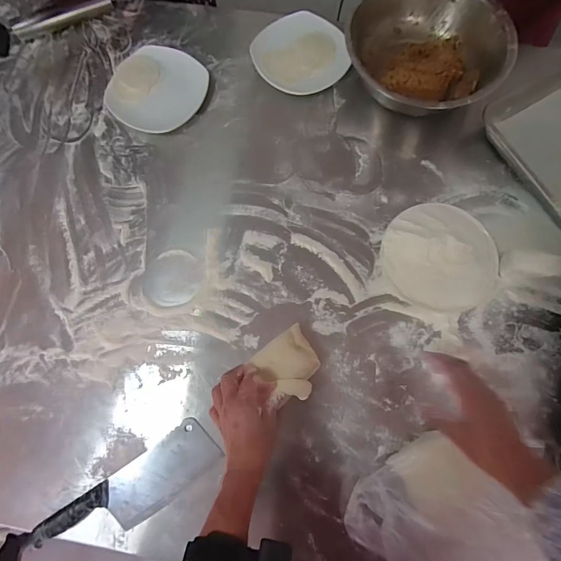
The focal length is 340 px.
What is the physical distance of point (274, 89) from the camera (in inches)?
26.16

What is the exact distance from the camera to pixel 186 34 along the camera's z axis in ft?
2.359

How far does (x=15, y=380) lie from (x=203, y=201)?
42.7 centimetres

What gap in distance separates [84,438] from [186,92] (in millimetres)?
634

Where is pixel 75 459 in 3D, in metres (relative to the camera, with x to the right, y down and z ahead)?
(-0.315, 0.275, 0.512)

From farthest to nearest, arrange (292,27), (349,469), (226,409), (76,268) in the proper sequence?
1. (292,27)
2. (76,268)
3. (349,469)
4. (226,409)

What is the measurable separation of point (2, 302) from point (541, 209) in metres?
0.954

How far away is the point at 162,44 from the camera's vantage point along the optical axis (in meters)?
0.715

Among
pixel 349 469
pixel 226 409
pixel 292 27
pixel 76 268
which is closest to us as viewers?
pixel 226 409

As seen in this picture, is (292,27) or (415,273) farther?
(292,27)

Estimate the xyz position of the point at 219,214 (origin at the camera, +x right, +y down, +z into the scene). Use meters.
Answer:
(-0.109, -0.117, 0.599)

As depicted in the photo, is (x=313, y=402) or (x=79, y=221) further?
(x=79, y=221)

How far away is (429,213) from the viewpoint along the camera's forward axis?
0.529 metres

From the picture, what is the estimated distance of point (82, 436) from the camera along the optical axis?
0.520 m

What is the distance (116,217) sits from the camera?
61.0 centimetres

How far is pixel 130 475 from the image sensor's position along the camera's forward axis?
19.57 inches

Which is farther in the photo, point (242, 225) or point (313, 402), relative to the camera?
point (242, 225)

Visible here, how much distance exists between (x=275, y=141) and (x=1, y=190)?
1.725 ft

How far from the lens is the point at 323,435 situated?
1.676 ft

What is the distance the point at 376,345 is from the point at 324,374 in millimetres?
97

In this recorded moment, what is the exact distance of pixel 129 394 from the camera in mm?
525

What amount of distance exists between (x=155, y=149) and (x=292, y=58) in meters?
0.325

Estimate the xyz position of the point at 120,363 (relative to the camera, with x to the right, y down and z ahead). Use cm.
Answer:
(-26.0, 13.4, 54.3)
